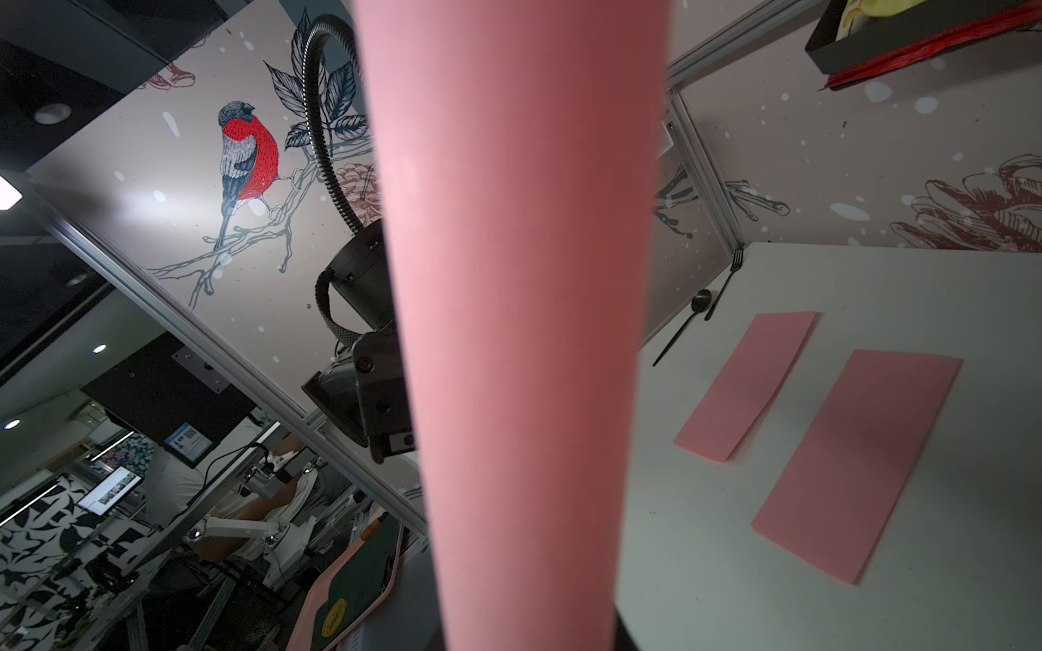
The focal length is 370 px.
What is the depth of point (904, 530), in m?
0.370
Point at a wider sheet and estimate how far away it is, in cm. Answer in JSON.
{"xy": [857, 461], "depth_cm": 43.6}
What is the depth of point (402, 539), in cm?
88.4
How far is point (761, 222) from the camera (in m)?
0.862
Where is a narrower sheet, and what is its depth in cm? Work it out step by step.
Pixel: (744, 383)
Edges: (724, 364), (774, 397)
Size in the image = sqrt((774 - 724)^2 + (397 - 364)^2) = 60 px
Physical size: about 9.6 cm
Distance from the camera = focal length * physical size / size in the image = 370 * 9.6 / 60 = 59.2 cm
